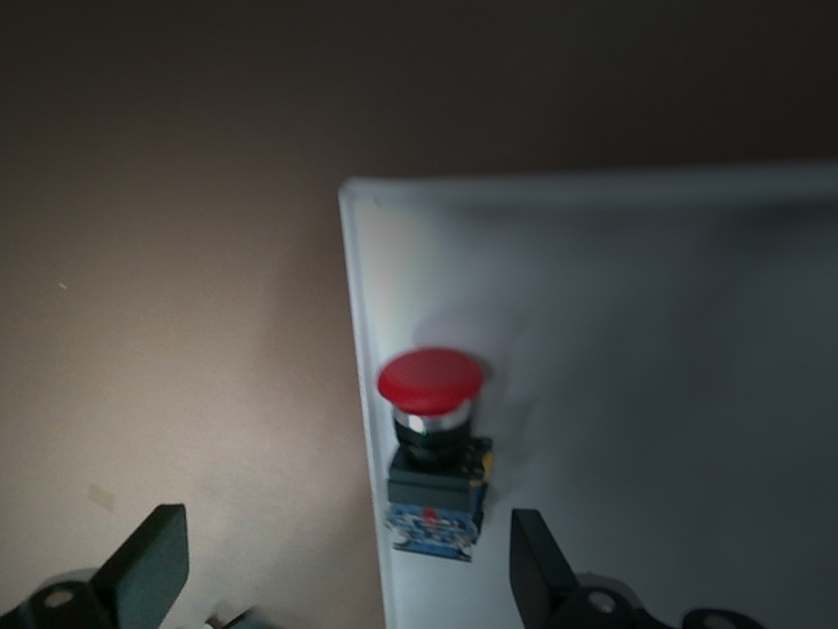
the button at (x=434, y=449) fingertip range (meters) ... 0.052
